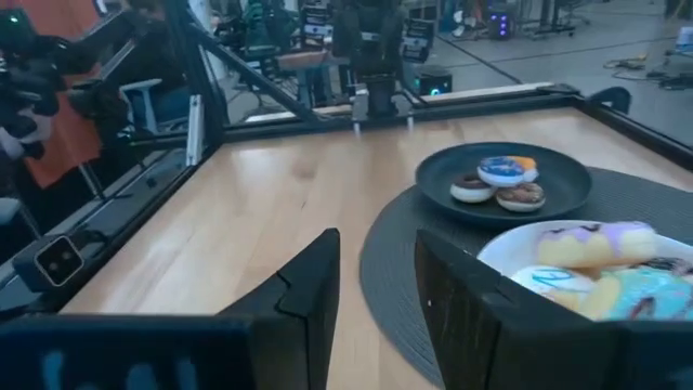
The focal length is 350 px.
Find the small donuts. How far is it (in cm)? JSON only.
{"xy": [508, 183], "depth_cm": 37.8}
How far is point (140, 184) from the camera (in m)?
2.617
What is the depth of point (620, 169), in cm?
43.5
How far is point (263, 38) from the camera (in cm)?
224.8
